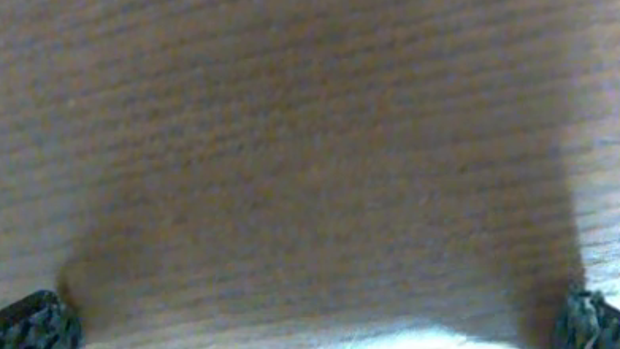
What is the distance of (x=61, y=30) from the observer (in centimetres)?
8.7

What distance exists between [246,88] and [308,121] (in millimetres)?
12

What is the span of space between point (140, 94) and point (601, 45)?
0.080m

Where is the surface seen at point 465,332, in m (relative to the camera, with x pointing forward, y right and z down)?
(0.100, 0.030, 0.030)

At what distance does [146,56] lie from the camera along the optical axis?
0.088m

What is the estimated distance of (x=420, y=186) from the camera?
0.092 m

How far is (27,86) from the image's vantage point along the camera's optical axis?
9.0 centimetres

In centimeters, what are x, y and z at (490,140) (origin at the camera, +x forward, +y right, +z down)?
(9.0, 3.2, -0.6)

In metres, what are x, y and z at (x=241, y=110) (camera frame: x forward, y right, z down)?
(0.090, -0.012, -0.011)

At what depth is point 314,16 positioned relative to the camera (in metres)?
0.085

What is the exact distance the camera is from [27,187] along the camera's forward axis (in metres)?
0.094

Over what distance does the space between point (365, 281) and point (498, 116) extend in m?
0.038

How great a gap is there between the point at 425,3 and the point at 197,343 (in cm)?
7.6

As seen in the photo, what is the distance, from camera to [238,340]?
101 millimetres

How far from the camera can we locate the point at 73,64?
0.088 m

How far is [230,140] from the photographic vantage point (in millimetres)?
91
